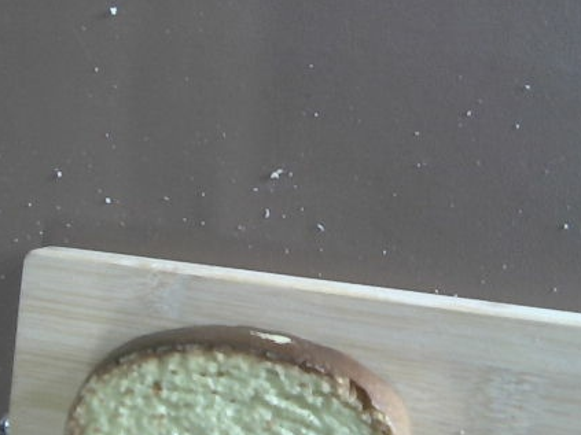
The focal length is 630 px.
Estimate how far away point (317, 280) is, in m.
0.215
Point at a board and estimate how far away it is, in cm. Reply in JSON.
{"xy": [551, 412], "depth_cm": 18.8}
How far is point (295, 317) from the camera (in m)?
0.203
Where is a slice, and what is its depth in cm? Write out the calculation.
Location: (197, 419)
Endpoints: (69, 420), (407, 420)
Apparent size = 407 - 69 = 338 px
Physical size ~ 10.1 cm
Distance = focal length * physical size / apparent size = 630 * 10.1 / 338 = 18.8 cm
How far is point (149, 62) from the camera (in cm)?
22.9
